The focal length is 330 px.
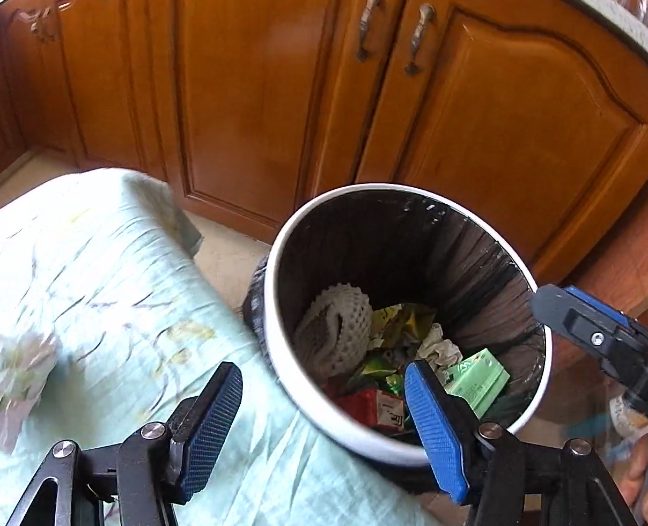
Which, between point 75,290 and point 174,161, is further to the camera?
point 174,161

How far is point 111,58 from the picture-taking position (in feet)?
1.690

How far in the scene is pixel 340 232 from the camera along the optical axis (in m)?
0.251

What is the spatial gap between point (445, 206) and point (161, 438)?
0.826ft

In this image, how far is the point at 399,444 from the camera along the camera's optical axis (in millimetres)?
132

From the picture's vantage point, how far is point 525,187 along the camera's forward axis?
0.446m

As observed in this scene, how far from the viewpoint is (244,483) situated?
13.4 centimetres

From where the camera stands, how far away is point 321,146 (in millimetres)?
540

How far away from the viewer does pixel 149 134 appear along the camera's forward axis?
653 mm

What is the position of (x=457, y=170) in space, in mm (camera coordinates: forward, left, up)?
(480, -210, 148)

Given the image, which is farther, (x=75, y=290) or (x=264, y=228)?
(x=264, y=228)

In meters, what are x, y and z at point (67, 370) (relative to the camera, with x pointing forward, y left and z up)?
(0.148, 0.155, -0.062)

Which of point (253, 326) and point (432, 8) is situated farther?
point (432, 8)

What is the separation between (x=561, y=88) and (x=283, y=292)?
0.448 meters

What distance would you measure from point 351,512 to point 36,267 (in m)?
0.272

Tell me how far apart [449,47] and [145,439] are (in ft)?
1.602

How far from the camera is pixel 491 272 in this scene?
0.253 metres

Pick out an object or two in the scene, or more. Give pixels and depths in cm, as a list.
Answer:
- cloth (122,305): 18.0 cm
- bin (278,359): 16.5 cm
